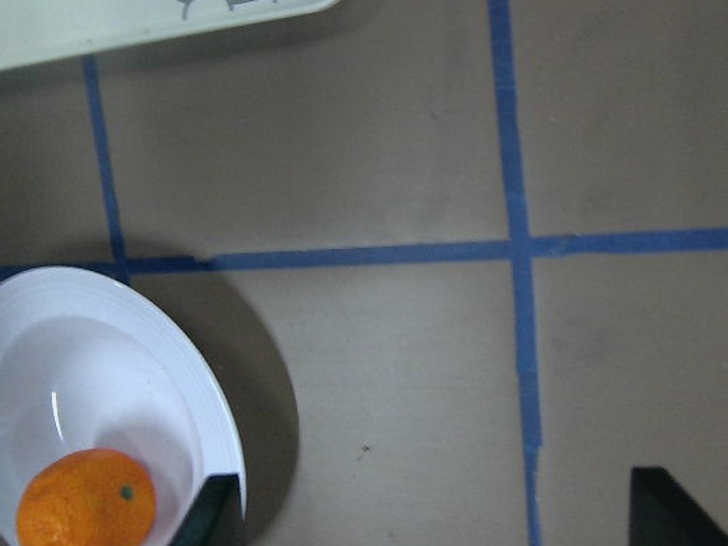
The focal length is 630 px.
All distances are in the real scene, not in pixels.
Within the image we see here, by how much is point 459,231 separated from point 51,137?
0.26m

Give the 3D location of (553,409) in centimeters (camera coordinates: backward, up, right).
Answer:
(-31.6, -6.9, 9.5)

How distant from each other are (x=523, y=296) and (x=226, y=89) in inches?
7.64

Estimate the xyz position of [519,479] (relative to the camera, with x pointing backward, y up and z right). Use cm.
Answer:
(-33.0, -10.7, 8.1)

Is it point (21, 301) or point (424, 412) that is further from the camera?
point (21, 301)

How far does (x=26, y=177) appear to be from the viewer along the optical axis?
411mm

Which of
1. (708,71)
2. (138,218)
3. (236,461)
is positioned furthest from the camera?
(138,218)

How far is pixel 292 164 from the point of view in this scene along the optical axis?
342 mm

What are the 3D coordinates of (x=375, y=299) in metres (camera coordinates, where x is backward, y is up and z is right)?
(-0.340, -0.014, 0.006)

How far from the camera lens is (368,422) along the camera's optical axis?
0.36m

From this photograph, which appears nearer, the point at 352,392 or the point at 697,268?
the point at 697,268

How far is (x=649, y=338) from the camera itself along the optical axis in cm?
29.2

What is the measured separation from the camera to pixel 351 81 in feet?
1.05

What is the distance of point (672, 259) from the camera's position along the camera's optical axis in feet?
0.92

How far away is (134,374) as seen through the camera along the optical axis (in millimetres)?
403

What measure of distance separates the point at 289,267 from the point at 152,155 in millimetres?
107

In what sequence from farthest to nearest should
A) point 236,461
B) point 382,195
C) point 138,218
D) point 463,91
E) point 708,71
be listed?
point 138,218, point 236,461, point 382,195, point 463,91, point 708,71

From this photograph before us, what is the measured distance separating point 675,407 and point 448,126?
172mm

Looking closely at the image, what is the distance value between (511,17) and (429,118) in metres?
0.06

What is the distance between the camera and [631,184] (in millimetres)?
282

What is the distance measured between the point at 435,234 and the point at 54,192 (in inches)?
9.81

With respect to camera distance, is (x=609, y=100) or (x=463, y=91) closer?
(x=609, y=100)

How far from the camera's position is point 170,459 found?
40.7cm
